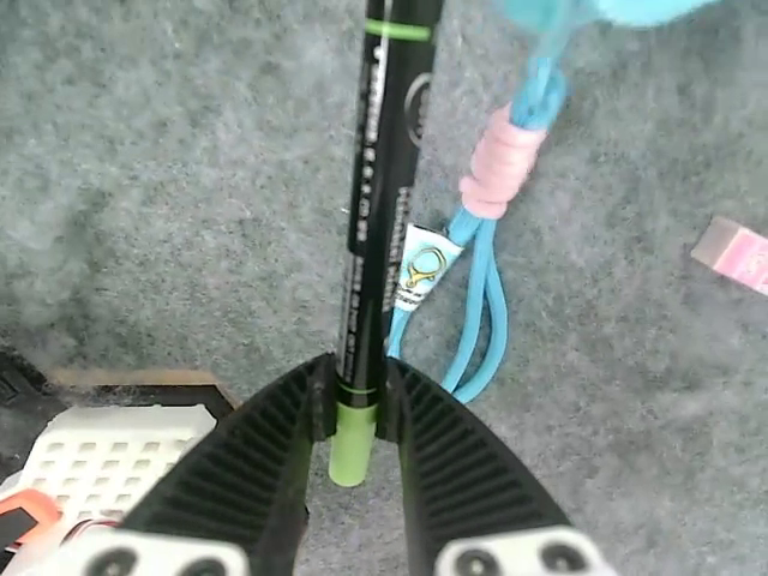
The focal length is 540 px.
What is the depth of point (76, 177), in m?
0.171
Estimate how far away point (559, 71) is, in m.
0.166
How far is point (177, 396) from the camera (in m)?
0.202
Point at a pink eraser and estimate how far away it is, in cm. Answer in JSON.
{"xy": [735, 251], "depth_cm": 17.6}
